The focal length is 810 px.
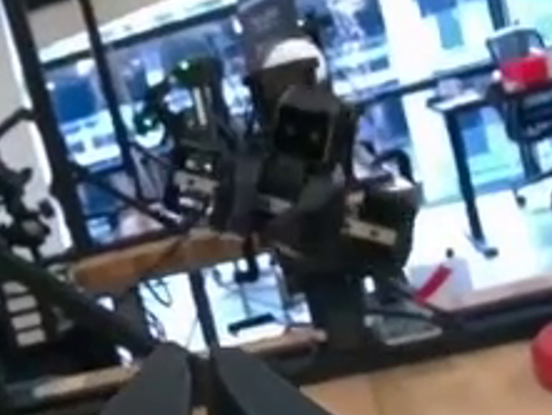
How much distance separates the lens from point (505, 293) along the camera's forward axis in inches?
32.45

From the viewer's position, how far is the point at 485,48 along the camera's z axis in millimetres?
4675

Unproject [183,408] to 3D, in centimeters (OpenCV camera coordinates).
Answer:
(-1.0, 2.1, 8.4)

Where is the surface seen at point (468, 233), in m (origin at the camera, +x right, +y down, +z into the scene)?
(0.950, 0.141, 4.337)

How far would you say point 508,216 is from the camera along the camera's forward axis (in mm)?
4532

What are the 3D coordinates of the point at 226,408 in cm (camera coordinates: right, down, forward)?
(-0.6, 2.3, 9.2)

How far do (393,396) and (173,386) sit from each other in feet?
2.03

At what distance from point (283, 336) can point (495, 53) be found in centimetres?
412.5

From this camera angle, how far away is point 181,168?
630 millimetres

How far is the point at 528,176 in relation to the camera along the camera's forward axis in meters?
4.67

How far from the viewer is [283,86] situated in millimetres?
659

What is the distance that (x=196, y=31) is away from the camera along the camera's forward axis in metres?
4.48

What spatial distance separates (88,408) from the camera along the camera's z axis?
2.500 feet

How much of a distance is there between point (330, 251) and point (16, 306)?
0.44 meters

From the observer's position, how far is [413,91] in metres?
4.67
